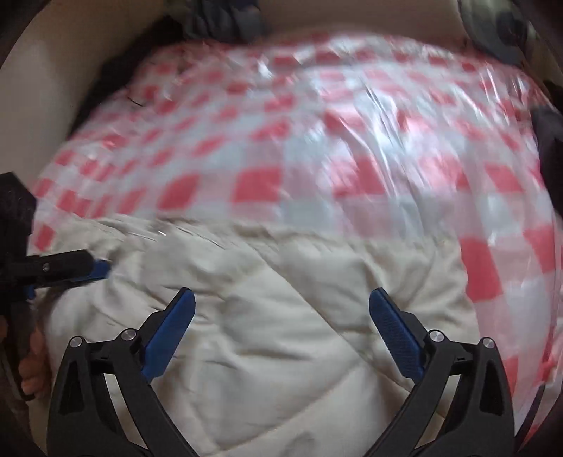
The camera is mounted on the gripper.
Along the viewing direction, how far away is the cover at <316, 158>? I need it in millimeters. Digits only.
224

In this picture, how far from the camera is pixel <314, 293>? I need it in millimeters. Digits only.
144

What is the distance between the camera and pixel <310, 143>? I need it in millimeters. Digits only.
240

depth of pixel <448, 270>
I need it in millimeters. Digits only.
129

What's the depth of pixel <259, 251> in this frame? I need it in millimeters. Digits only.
170

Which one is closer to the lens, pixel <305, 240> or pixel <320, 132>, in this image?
pixel <305, 240>

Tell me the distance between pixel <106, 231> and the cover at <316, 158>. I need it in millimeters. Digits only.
283

